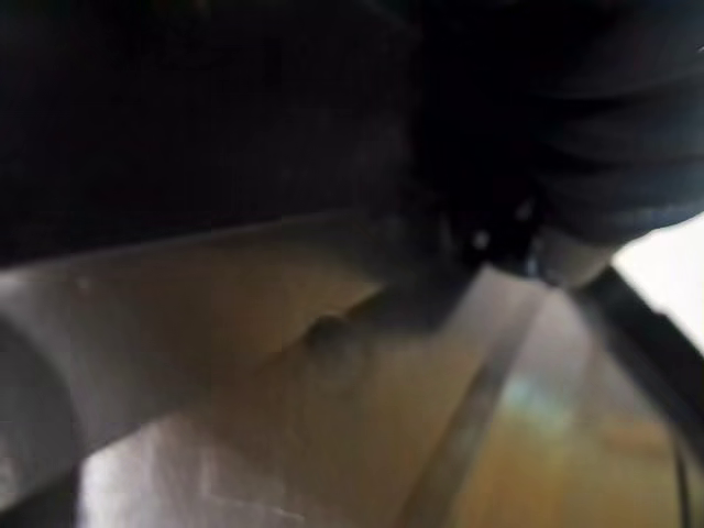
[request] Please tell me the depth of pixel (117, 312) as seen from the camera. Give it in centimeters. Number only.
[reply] 7.2
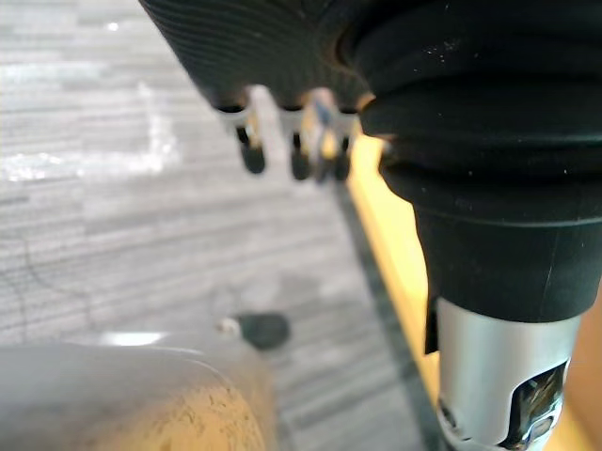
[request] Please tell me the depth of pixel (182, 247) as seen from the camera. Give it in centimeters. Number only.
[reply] 52.1
